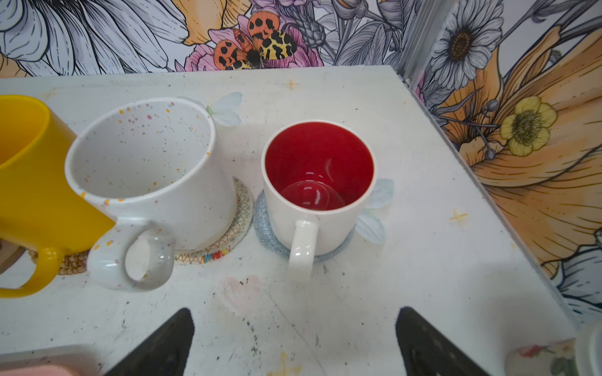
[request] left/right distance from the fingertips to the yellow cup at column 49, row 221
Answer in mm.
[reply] Left 173 mm
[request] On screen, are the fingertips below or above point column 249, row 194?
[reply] Below
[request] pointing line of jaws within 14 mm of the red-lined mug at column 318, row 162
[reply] No
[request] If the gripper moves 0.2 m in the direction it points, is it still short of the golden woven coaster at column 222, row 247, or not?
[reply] No
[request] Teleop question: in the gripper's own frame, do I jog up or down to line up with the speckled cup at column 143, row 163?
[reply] Up
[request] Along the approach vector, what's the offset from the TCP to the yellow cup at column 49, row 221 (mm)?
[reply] 68 mm
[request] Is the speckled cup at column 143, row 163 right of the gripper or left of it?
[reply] Left
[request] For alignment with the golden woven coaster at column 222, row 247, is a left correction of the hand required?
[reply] Yes
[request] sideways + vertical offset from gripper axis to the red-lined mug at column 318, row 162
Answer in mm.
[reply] Right 26 mm, then up 24 mm
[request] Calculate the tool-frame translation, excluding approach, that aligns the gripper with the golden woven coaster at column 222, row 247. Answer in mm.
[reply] Left 67 mm, then down 42 mm
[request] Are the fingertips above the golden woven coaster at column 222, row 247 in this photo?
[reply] No
